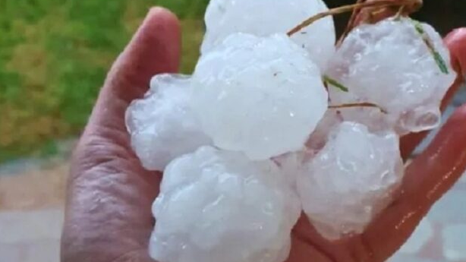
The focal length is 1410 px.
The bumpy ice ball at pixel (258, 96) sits 17.4 inches from the camera.
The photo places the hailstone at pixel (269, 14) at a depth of 18.9 inches.
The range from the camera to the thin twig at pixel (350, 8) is 18.8 inches.
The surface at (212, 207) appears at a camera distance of 17.1 inches.
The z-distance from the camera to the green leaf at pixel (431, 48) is 18.8 inches.
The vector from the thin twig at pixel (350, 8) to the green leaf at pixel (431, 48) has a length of 1.2 inches.
